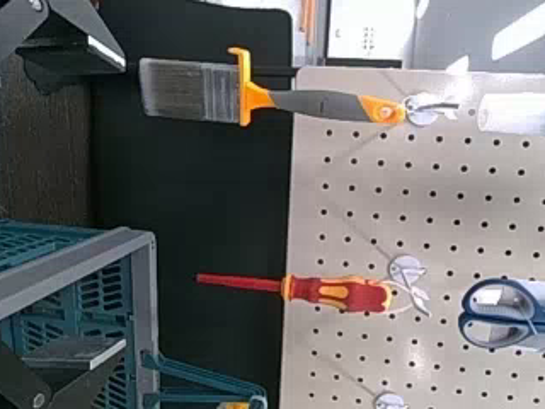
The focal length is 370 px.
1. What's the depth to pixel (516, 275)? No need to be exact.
Its depth is about 378 mm.
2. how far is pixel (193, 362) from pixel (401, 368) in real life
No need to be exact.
Approximately 267 mm.
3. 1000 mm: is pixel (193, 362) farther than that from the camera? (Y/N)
N
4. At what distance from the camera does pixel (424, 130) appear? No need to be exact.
Pixel (424, 130) sits about 374 mm away.
